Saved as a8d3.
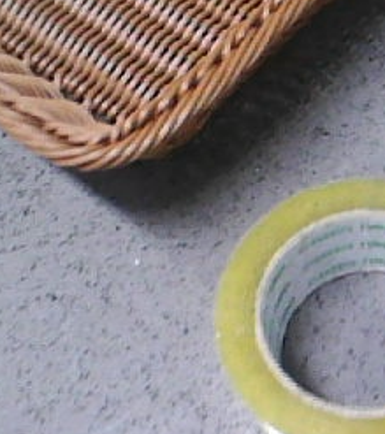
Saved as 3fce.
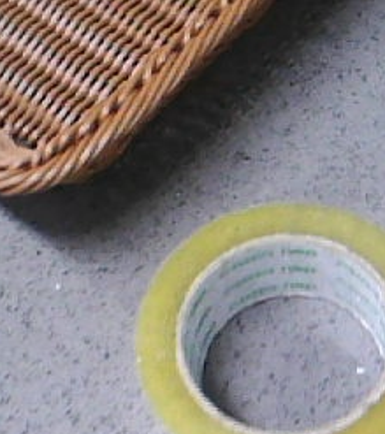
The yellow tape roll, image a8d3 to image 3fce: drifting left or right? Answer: left
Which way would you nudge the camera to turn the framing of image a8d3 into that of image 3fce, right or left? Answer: right
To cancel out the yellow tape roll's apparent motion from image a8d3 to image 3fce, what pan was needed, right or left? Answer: left
